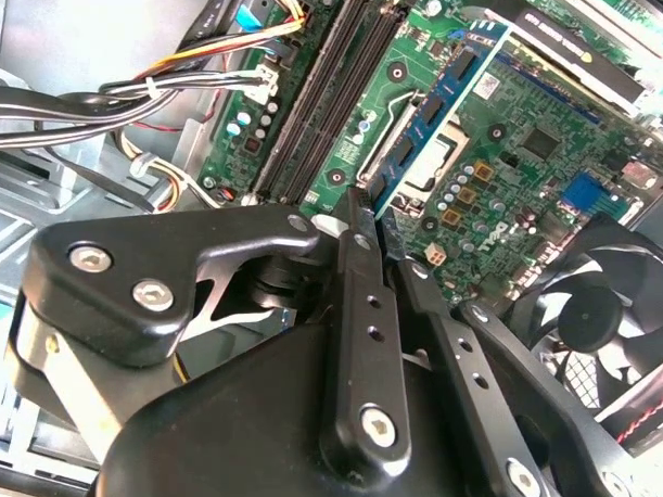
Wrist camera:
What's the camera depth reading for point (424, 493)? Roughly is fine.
7 centimetres.

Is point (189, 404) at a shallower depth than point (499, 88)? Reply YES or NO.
YES.

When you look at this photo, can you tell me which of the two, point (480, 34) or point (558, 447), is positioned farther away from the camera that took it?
Point (480, 34).

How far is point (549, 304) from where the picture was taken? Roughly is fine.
26 centimetres.

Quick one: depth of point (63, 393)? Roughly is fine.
7 centimetres.

